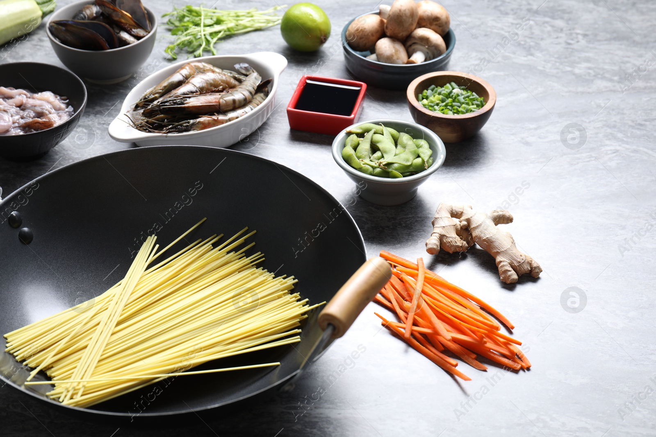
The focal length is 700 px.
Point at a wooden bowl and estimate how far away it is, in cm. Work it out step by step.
Position in the image: (451, 122)
Endpoints: (407, 99), (491, 112)
Apparent size = √((491 - 407)² + (112 - 99)²) = 85 px
True size ≈ 9.5 cm
Depth = focal length × true size / apparent size = 700 × 9.5 / 85 = 78.2 cm
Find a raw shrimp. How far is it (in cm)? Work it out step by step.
Position in the image: (212, 100)
Endpoints: (153, 108), (256, 87)
Apparent size = √((256 - 153)² + (108 - 87)²) = 105 px
True size ≈ 11.6 cm
Depth = focal length × true size / apparent size = 700 × 11.6 / 105 = 77.3 cm
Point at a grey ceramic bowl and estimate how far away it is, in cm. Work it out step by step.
Position in the image: (392, 184)
Endpoints: (349, 177), (445, 150)
Apparent size = √((445 - 349)² + (177 - 150)²) = 100 px
True size ≈ 10.0 cm
Depth = focal length × true size / apparent size = 700 × 10.0 / 100 = 70.0 cm
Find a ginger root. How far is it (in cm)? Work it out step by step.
Position in the image: (482, 237)
Endpoints: (435, 216), (541, 268)
Apparent size = √((541 - 435)² + (268 - 216)²) = 118 px
True size ≈ 11.3 cm
Depth = focal length × true size / apparent size = 700 × 11.3 / 118 = 67.0 cm
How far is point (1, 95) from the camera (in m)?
0.767
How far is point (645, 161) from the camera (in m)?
0.784
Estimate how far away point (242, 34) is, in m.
0.990
